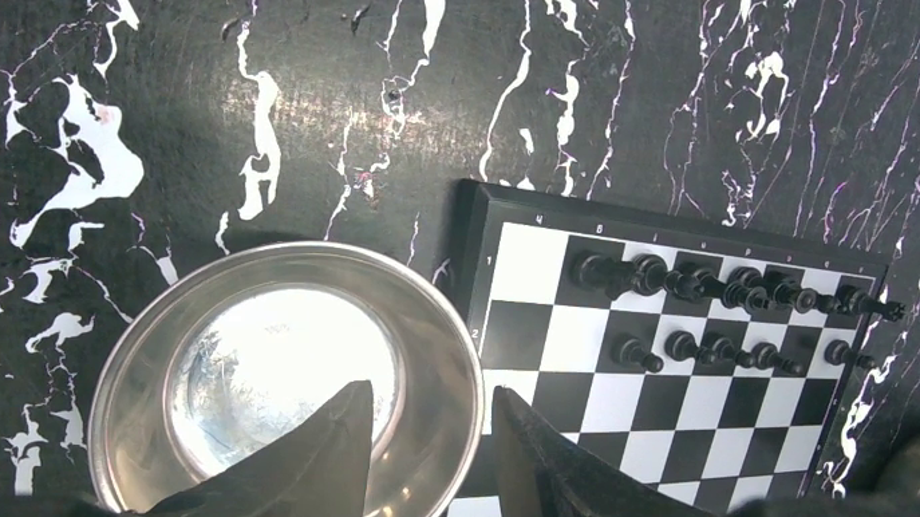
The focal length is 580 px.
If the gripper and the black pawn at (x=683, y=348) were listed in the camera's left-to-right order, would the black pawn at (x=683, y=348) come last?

yes

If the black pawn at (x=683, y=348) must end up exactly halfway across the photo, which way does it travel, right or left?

left

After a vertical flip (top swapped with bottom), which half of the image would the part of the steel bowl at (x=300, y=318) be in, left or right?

left

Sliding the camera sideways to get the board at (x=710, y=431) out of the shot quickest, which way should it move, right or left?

left

